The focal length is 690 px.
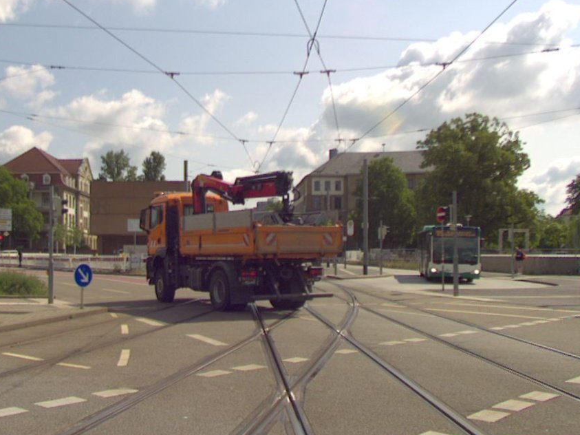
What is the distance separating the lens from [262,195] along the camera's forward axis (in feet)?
59.5

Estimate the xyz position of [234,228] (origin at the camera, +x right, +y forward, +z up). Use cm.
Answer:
(-139, 1697, -26)

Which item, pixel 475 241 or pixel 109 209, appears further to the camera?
pixel 109 209

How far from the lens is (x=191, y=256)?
62.3 feet

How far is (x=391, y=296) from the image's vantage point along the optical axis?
26.1 meters

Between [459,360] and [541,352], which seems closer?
[459,360]

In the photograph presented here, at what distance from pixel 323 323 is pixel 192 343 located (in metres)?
5.08

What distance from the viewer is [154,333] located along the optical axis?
41.2 feet

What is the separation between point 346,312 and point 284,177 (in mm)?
4164

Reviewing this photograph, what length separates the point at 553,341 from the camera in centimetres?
1311

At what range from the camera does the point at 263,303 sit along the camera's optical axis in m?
17.0

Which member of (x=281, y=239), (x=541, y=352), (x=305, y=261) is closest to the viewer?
(x=541, y=352)

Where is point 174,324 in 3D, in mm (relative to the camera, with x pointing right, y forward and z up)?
(-2496, 14565, -2250)

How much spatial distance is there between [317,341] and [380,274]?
35037mm

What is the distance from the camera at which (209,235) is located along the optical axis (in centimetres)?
1797

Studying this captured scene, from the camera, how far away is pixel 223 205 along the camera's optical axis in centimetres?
2128

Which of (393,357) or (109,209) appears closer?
(393,357)

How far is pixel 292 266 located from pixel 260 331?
330 cm

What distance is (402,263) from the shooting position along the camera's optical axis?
75.0 metres

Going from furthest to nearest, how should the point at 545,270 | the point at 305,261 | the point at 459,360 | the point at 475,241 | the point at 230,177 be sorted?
1. the point at 545,270
2. the point at 475,241
3. the point at 230,177
4. the point at 305,261
5. the point at 459,360

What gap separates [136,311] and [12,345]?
770cm

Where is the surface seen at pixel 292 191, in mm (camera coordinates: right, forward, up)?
(33, 16958, 598)

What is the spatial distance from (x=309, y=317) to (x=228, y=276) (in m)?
2.25
